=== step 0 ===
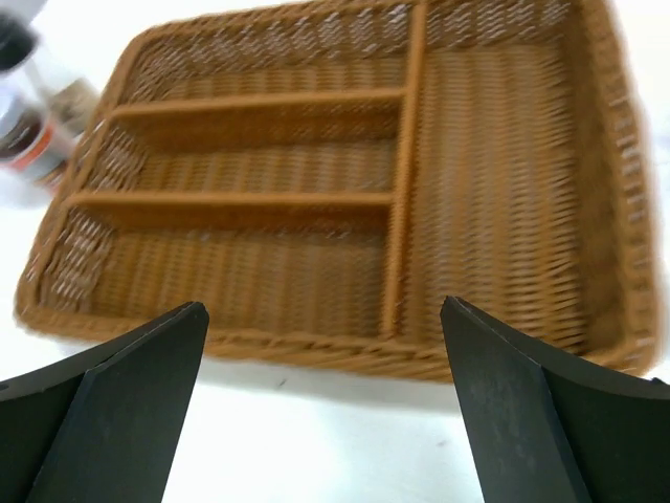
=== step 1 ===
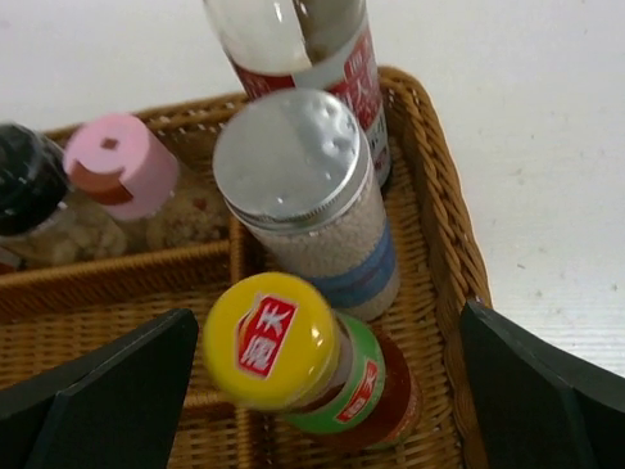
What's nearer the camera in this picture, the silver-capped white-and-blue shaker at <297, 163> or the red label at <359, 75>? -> silver-capped white-and-blue shaker
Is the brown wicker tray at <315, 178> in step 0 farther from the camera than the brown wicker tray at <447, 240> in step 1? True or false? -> true
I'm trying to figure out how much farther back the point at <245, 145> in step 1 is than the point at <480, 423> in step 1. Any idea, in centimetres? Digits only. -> 7.4
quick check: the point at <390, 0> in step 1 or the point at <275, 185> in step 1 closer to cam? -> point at <275, 185> in step 1
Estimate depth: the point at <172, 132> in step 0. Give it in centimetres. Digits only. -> 35.6
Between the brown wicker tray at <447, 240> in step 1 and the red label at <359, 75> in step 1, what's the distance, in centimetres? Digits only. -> 10.0
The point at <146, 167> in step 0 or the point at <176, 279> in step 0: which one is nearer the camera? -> point at <176, 279> in step 0
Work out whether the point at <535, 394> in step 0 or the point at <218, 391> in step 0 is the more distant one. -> point at <218, 391> in step 0
